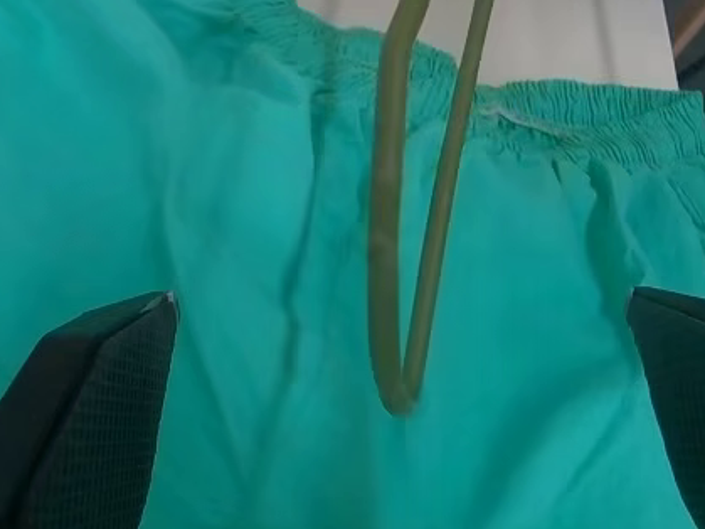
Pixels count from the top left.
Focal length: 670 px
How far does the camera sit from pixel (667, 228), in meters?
0.243 m, roughly.
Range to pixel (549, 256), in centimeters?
Roughly 22.0 cm.
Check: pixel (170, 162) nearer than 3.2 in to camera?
no
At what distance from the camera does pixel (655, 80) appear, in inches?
It's about 12.8 in away.
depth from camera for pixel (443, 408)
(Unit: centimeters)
Approximately 18.5 cm.
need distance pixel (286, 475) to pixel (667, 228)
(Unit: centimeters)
16.5 cm or so.
